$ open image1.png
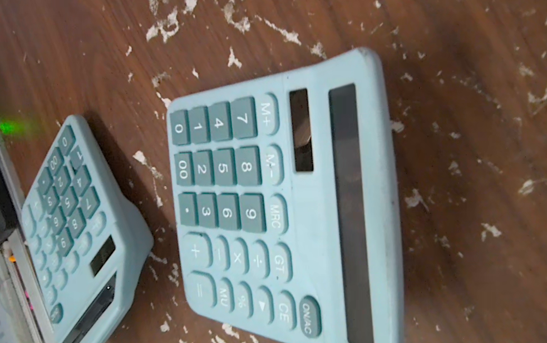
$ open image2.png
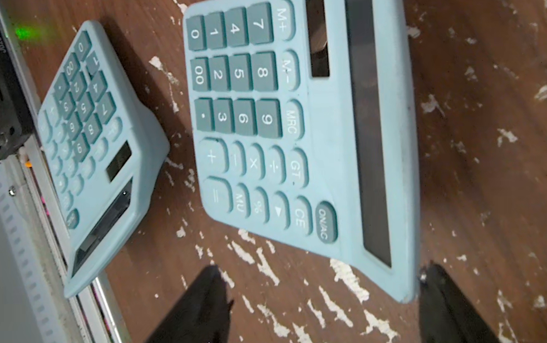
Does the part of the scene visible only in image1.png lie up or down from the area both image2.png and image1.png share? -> up
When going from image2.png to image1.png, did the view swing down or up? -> up
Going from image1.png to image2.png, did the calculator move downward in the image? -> no
